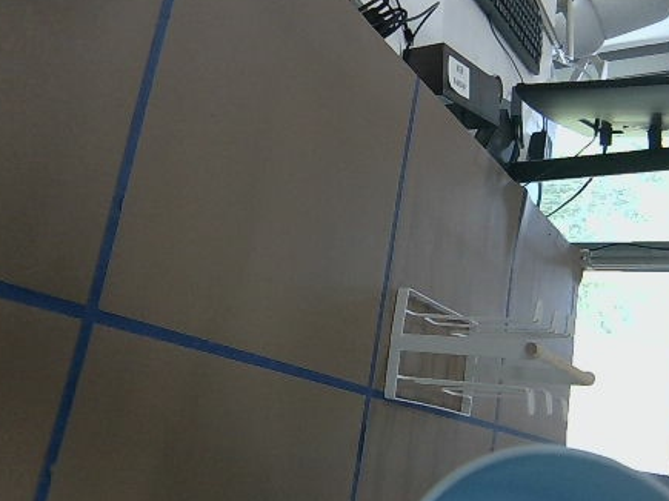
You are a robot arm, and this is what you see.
Question: the depth at the surface at column 609, row 168, in cm? A rough figure will do. Answer in a sentence.
Answer: The z-distance from the camera to the surface at column 609, row 168 is 128 cm.

Question: The surface at column 479, row 63 or the surface at column 545, row 5: which one is nearer the camera? Answer in a sentence.
Answer: Of the surface at column 479, row 63 and the surface at column 545, row 5, nearest the camera position is the surface at column 479, row 63.

Question: How far away from the viewer does the surface at column 471, row 401 sit, in cm? A rough figure will do. Answer in a sentence.
Answer: The estimated depth of the surface at column 471, row 401 from the camera is 104 cm.

Question: Which one's further back, the surface at column 491, row 274 or the surface at column 28, row 421? Answer in a sentence.
Answer: Of the surface at column 491, row 274 and the surface at column 28, row 421, the one farther from the camera is the surface at column 491, row 274.

Question: quick q: the surface at column 342, row 260 under 30 cm from the cam? Return a boolean.
Answer: false

Question: What is the true 3D distance from the surface at column 479, row 63 to the surface at column 342, row 260, in cm? A rough figure will do. Answer in a sentence.
Answer: The segment joining the surface at column 479, row 63 and the surface at column 342, row 260 has a length of 73 cm.

